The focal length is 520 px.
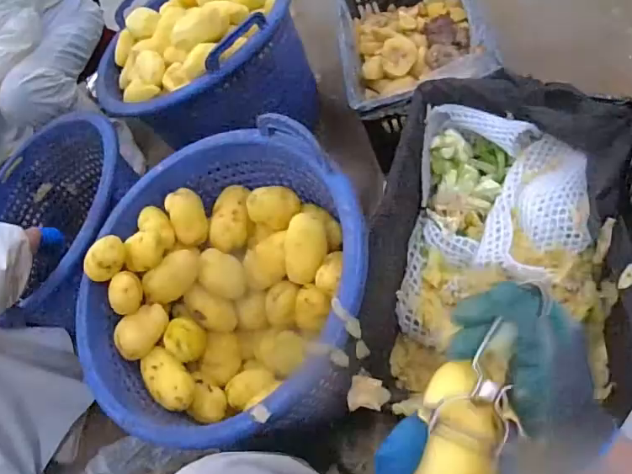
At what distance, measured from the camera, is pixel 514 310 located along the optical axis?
1.068 feet

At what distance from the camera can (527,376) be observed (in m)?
0.311

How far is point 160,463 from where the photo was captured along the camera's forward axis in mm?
727

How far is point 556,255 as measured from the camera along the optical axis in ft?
2.130

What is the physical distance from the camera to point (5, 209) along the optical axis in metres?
1.040

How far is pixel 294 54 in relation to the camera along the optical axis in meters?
1.025

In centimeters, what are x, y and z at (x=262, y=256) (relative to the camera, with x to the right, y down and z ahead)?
(-8.1, 2.9, 78.8)

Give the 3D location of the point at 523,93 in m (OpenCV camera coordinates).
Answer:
(0.278, -0.206, 0.657)

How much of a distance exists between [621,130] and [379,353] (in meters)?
0.460

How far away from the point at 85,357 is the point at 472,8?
92.5cm

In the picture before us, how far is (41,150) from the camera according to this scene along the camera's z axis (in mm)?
1031

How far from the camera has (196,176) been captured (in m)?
0.820

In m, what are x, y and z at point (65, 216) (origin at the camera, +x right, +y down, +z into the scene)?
(-0.628, -0.068, 1.191)

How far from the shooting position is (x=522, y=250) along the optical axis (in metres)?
0.671
